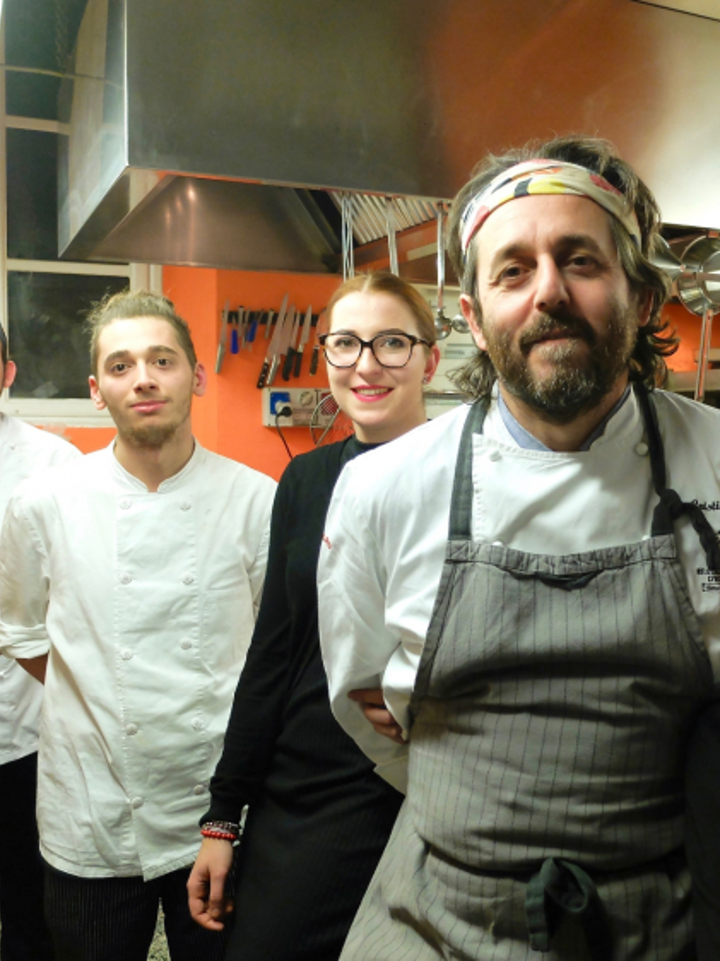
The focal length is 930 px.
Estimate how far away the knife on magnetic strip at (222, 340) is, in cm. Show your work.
Endpoints: (228, 299), (218, 373)
True size ≈ 31.3 cm
Size in pixels = sqrt((228 - 218)^2 + (373 - 299)^2) = 75 px
Distance = focal length * true size / size in pixels = 930 * 31.3 / 75 = 388.1 cm
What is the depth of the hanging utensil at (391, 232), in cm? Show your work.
Endpoints: (389, 198), (394, 274)
True size ≈ 15.9 cm
Size in pixels = sqrt((394 - 389)^2 + (274 - 198)^2) = 76 px
Distance = focal length * true size / size in pixels = 930 * 15.9 / 76 = 194.6 cm
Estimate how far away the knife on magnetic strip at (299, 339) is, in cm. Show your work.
Endpoints: (310, 306), (286, 380)
True size ≈ 33.9 cm
Size in pixels = sqrt((310 - 286)^2 + (380 - 306)^2) = 78 px
Distance = focal length * true size / size in pixels = 930 * 33.9 / 78 = 404.2 cm
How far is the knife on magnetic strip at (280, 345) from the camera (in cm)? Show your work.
Endpoints: (292, 305), (264, 385)
True size ≈ 36.6 cm
Size in pixels = sqrt((292 - 264)^2 + (385 - 305)^2) = 85 px
Distance = focal length * true size / size in pixels = 930 * 36.6 / 85 = 400.4 cm
